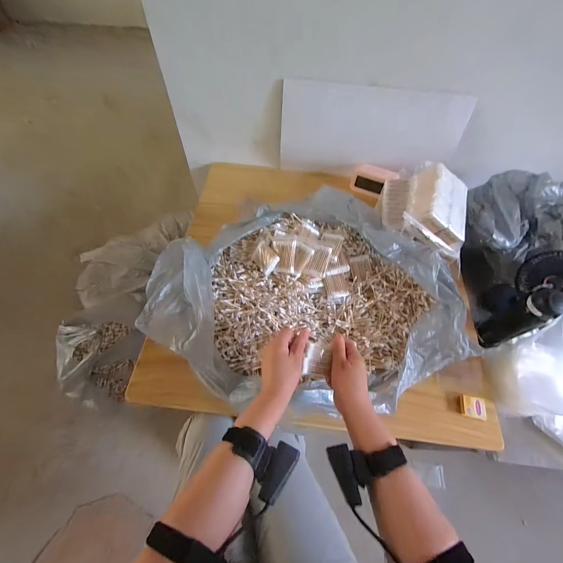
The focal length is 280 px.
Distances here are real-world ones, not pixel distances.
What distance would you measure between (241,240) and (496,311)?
726 mm

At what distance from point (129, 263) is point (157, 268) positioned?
0.760 meters

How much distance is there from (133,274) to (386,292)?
103.6 cm

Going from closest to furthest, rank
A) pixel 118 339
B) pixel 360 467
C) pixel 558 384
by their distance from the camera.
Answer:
pixel 360 467 → pixel 558 384 → pixel 118 339

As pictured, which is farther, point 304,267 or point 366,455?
point 304,267

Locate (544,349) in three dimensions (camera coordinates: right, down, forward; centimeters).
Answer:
(52.4, 13.6, 55.8)

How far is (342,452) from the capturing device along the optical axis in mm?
386

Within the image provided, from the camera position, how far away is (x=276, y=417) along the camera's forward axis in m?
0.409

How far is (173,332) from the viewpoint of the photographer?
0.584 meters

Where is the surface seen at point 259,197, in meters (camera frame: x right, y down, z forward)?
(-0.082, -0.319, 1.068)

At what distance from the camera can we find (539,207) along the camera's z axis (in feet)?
2.441

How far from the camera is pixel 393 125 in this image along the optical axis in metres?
0.853

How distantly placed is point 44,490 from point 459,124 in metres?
1.662

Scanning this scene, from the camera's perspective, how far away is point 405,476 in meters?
0.361

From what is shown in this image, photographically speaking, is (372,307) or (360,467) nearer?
(360,467)

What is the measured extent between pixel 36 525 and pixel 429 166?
5.090 ft

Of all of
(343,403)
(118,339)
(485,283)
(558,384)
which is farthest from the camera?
(118,339)

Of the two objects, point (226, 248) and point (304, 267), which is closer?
point (304, 267)

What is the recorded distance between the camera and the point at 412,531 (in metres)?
0.328

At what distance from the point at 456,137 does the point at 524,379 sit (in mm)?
658

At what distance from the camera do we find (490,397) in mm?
610

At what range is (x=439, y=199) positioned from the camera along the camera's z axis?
0.650m

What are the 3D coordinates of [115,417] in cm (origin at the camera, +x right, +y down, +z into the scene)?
(-60.2, 49.3, 101.3)
